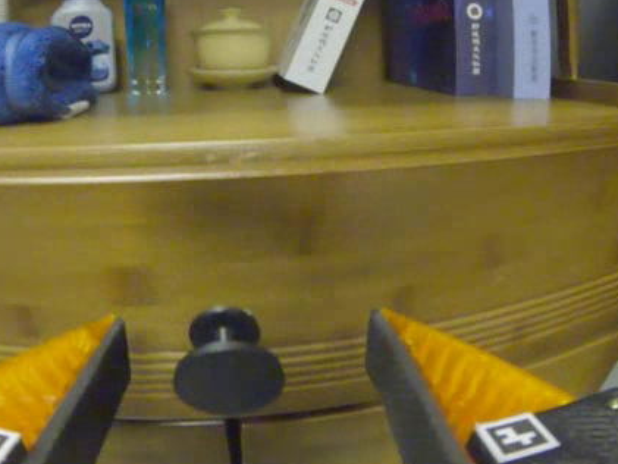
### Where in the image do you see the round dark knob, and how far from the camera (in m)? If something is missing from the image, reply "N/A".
228,363, 0.15 m

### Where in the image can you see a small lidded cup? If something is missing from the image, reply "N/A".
232,46

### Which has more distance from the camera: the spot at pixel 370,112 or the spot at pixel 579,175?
the spot at pixel 370,112

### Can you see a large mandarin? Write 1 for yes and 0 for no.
0

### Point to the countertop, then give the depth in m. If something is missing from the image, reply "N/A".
241,140, 0.17 m

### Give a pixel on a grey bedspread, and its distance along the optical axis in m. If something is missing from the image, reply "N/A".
N/A

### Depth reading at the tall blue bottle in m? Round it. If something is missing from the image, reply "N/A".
0.38 m

